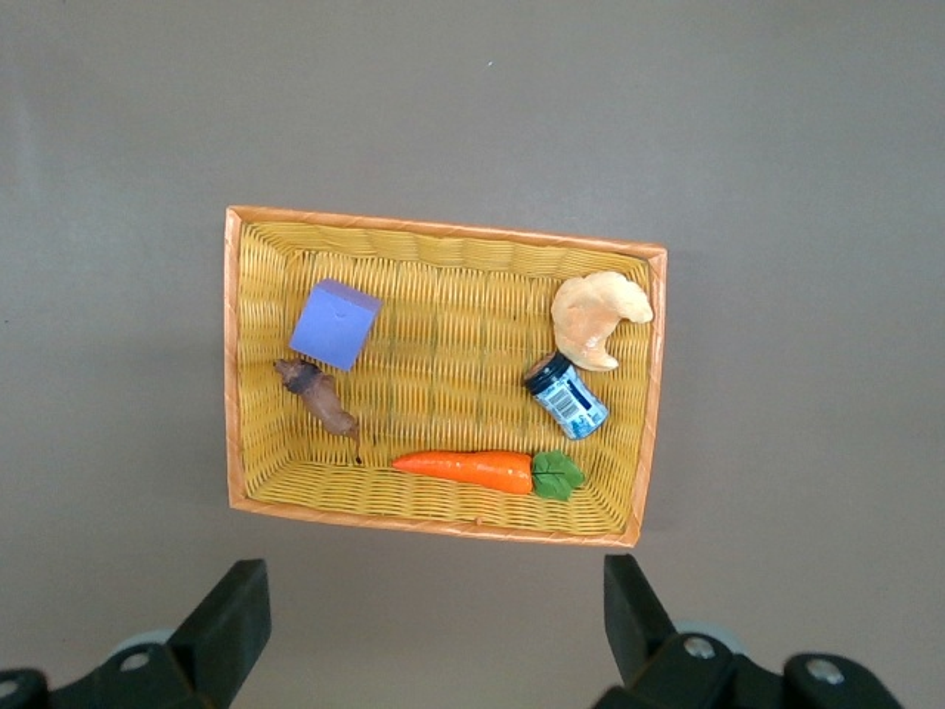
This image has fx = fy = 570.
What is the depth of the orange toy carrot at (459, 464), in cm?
57.9
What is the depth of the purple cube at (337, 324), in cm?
50.3
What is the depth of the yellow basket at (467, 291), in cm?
51.6
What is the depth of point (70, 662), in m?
0.622
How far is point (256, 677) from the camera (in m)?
0.622
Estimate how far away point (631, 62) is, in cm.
54.1
